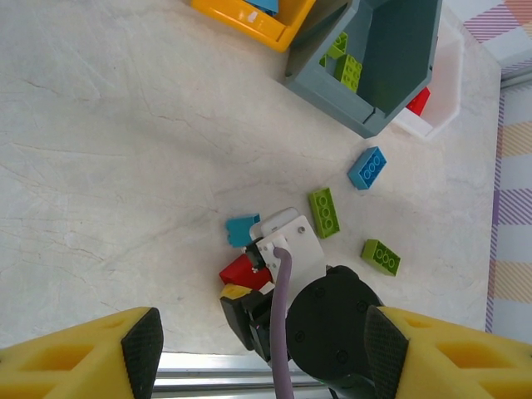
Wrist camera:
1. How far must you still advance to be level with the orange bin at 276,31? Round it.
approximately 35 cm
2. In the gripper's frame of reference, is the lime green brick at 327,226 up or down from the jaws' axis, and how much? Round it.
down: 15 cm
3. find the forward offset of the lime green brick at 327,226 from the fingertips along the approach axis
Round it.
approximately 31 cm
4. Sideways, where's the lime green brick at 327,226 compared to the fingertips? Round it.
right: 9 cm
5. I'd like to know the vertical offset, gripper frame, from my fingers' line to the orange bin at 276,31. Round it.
up: 8 cm
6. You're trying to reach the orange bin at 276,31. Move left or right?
right
